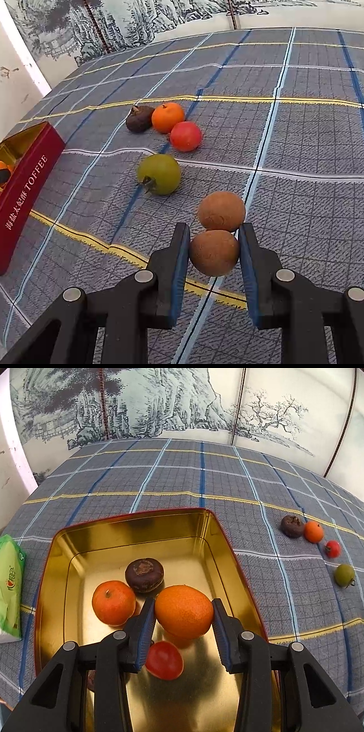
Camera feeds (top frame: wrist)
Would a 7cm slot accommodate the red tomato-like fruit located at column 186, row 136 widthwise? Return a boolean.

True

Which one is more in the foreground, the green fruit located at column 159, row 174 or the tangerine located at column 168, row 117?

The green fruit.

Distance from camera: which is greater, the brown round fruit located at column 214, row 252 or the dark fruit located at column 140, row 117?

The dark fruit.

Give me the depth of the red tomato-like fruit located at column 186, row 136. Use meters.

About 0.231m.

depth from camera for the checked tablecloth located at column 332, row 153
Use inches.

About 7.8in.

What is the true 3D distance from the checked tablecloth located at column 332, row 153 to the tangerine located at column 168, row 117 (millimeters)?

About 175mm.

